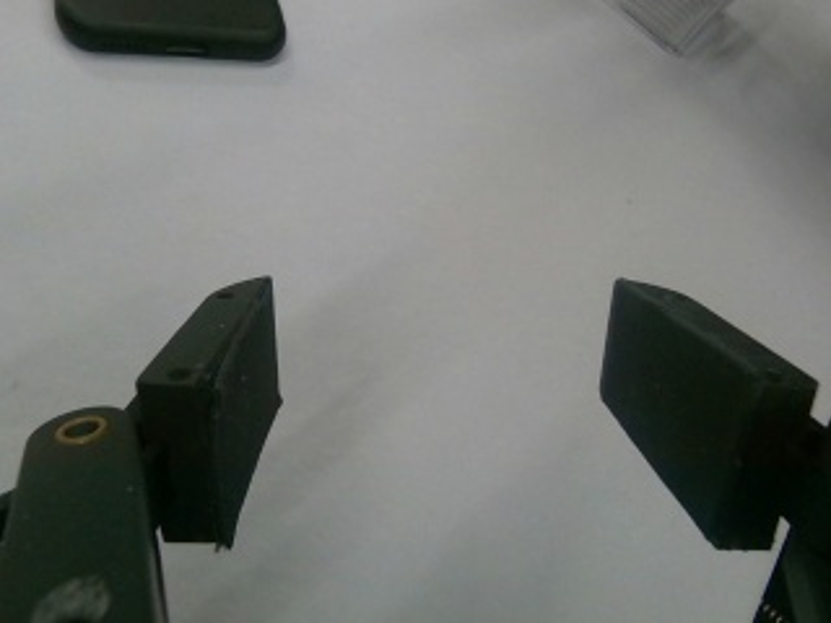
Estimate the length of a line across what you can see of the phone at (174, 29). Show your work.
Real size ~ 7.5 cm
Endpoints: (61, 29), (284, 29)
Size in pixels = 284 - 61 = 223 px
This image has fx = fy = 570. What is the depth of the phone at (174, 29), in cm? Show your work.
Distance from the camera = focal length * real size / size in pixels = 570 * 7.5 / 223 = 19.2 cm
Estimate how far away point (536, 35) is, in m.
0.279
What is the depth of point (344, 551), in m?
0.143
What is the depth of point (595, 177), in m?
0.243
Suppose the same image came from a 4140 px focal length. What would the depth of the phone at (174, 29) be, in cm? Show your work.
Distance from the camera = focal length * real size / size in pixels = 4140 * 7.5 / 223 = 139.2 cm
